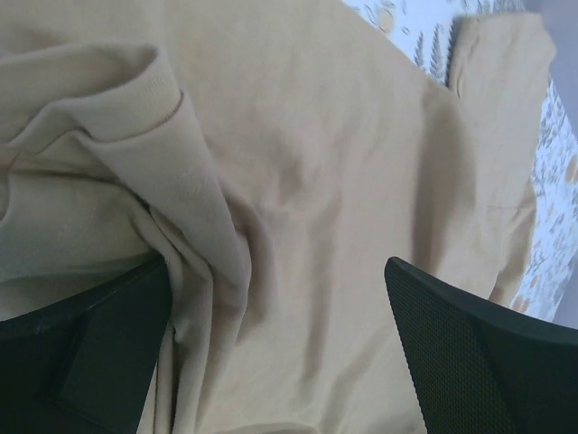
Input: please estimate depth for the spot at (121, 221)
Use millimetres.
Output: Looks like 128 mm.
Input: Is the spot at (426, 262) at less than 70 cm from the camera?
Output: Yes
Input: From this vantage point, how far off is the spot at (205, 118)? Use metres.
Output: Approximately 0.15 m.
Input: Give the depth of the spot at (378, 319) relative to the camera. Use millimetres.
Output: Close to 269 mm.
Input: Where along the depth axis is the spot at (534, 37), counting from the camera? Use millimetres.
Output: Looks like 308 mm.
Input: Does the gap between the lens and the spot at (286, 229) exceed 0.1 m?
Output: Yes
